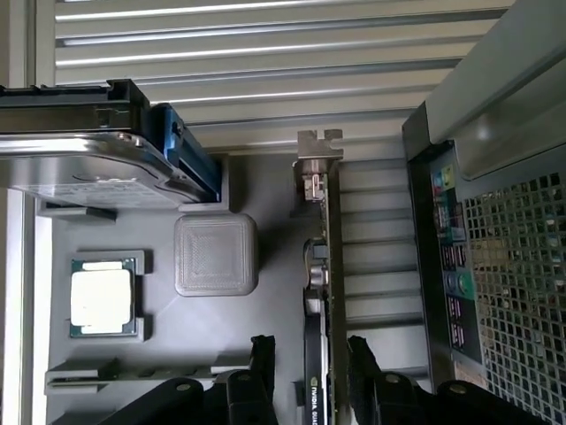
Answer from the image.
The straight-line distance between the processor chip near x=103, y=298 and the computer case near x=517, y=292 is 25.4 cm.
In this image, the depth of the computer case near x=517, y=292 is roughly 16.8 cm.
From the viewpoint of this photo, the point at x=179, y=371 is 24.5 cm away.
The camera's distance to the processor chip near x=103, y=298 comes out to 24.4 cm.
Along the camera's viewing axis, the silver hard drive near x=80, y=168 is 14.1 cm out.
